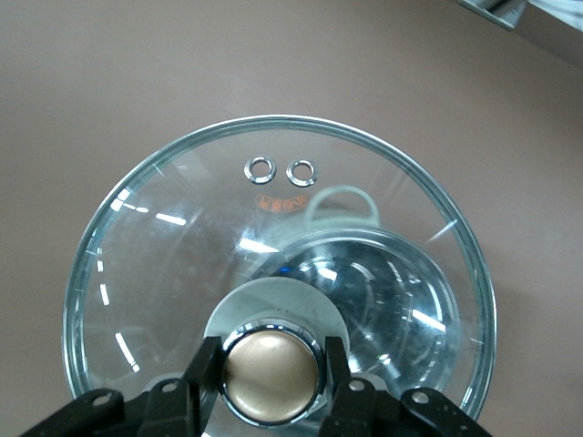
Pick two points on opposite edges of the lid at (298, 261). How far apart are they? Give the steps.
Real size ~ 23.3 cm
Edge pixels: (78, 250), (487, 272)
Size in pixels = sqrt((487 - 78)**2 + (272 - 250)**2) = 410 px
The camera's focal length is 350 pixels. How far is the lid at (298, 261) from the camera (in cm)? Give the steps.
Depth = focal length * real size / size in pixels = 350 * 23.3 / 410 = 19.9 cm
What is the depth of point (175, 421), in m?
0.091
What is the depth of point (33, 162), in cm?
42.8
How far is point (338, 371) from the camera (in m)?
0.127
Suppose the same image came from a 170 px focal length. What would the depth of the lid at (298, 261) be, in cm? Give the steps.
Depth = focal length * real size / size in pixels = 170 * 23.3 / 410 = 9.7 cm
